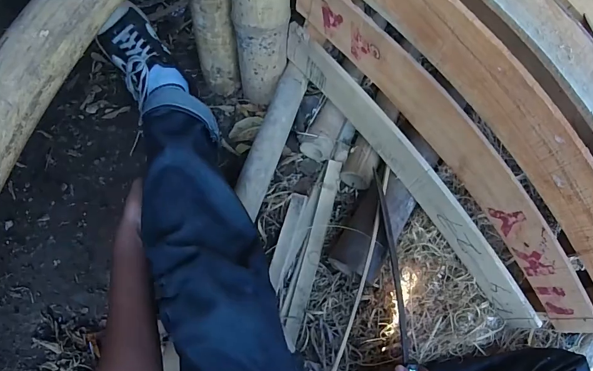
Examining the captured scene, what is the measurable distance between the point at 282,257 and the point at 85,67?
60.6cm

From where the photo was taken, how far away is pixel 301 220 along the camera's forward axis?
629 mm

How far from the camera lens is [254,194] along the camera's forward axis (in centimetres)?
55.1

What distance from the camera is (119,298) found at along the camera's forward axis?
39.1 centimetres

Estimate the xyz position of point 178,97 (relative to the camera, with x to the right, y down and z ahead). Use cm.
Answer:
(-18.8, -14.4, 58.8)

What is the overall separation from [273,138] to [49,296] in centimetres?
47.3

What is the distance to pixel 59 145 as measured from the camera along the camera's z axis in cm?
65.5

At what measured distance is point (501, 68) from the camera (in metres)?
0.290

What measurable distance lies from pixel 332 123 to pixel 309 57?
124 millimetres

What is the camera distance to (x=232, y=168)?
682 mm

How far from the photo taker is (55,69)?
0.235m

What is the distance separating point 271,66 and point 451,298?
47.2cm

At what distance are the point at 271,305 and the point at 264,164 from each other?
0.244 m

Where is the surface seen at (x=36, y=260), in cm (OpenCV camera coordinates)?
(-45.8, 13.1, 55.7)

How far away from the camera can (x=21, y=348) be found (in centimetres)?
50.0

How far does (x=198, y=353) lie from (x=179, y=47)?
2.185 feet

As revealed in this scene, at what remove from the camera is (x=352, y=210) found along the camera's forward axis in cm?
63.9

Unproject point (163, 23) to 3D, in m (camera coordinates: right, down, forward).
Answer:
(-0.306, -0.387, 0.813)
